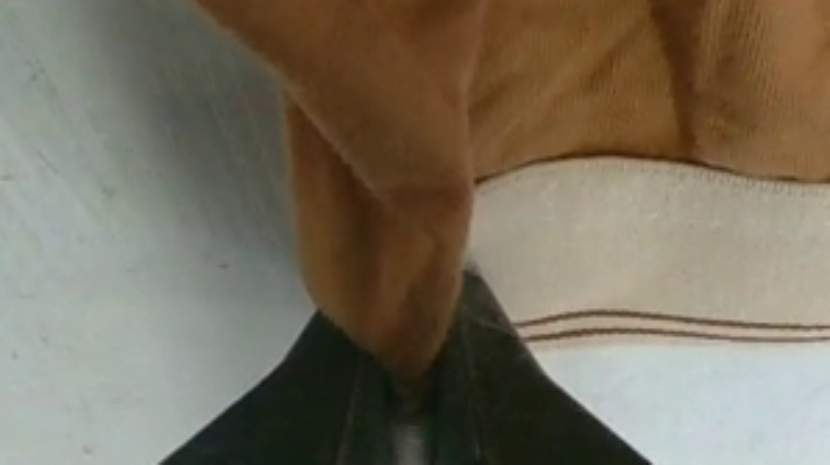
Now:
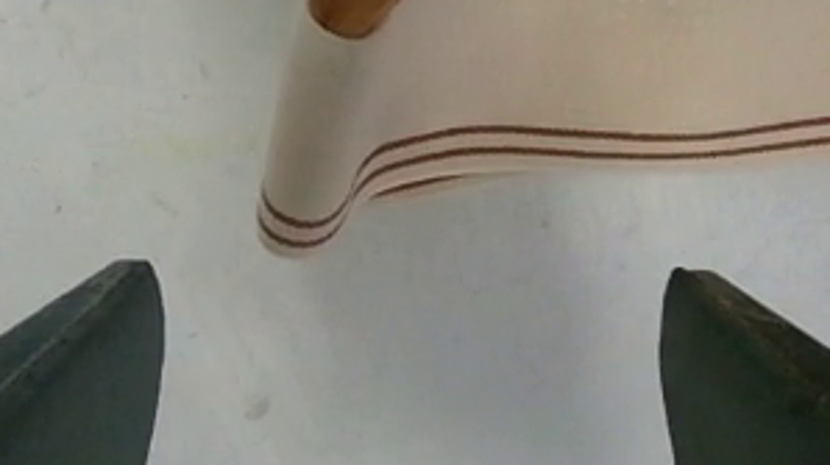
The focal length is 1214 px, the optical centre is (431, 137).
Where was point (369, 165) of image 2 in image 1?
moved
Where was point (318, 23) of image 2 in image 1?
moved
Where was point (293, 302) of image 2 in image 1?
out of view
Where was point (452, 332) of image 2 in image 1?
out of view
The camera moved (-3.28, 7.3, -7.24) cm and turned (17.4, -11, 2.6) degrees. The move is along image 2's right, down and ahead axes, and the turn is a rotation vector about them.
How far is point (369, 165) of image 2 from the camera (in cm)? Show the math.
In image 1: it moved, so can't triangulate
Depth ≈ 20.6 cm
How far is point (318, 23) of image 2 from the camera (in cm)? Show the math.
In image 1: it moved, so can't triangulate
Depth ≈ 18.2 cm
